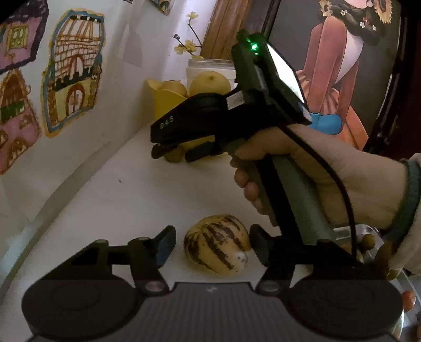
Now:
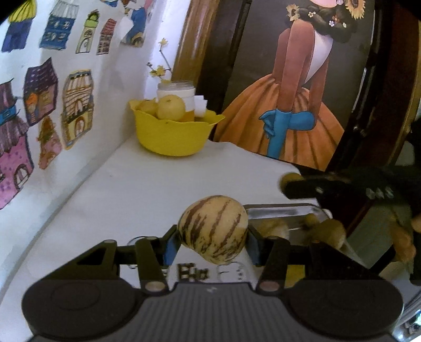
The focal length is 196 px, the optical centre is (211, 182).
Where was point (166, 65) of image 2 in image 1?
[197, 41]
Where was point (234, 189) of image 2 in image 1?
hidden
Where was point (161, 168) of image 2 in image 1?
[190, 171]
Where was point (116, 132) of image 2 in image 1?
[128, 119]
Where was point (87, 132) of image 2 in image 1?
[87, 111]
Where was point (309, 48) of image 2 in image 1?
[340, 47]
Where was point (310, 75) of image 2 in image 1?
[340, 75]
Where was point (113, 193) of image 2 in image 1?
[124, 209]
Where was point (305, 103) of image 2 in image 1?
[334, 105]
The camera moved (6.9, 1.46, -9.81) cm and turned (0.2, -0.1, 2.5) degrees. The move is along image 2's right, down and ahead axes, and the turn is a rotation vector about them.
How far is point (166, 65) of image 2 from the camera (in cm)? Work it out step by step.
Same point in image 1: (197, 41)
Lens distortion: too large to triangulate
Estimated depth ≈ 40.5 cm
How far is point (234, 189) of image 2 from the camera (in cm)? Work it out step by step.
Same point in image 1: hidden, so can't triangulate
Estimated depth ≈ 37.8 cm
